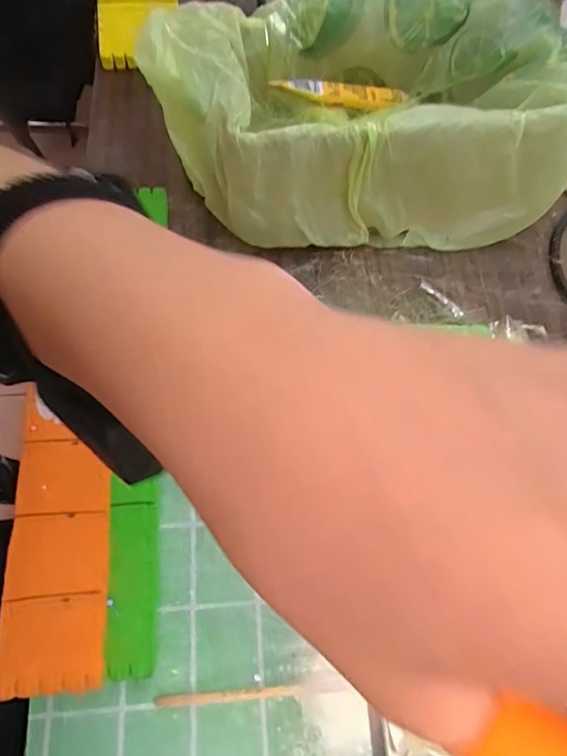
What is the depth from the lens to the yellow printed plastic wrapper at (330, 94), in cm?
37.7
